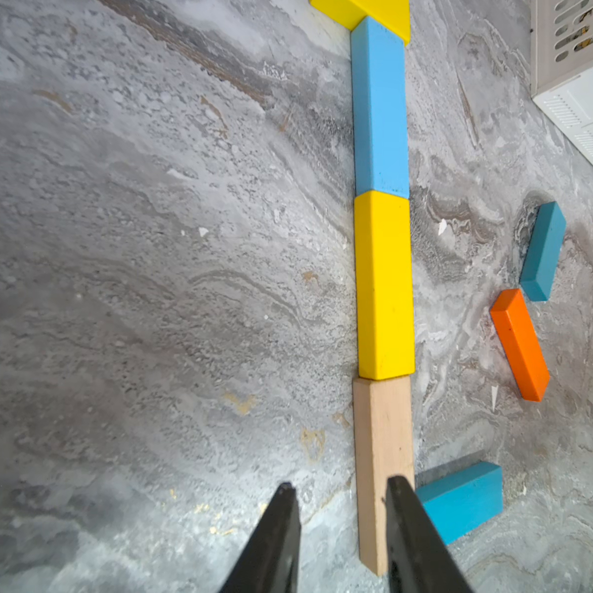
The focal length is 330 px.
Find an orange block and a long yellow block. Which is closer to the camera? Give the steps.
Orange block: pixel (511, 316), depth ≈ 25.1 cm
Long yellow block: pixel (382, 211), depth ≈ 17.0 cm
Comparison: 17.0 < 25.1
Closer: long yellow block
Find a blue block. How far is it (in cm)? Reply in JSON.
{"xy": [379, 104], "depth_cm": 17.3}
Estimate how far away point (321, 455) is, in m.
0.159
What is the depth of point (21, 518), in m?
0.097
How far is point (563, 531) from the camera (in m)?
0.323
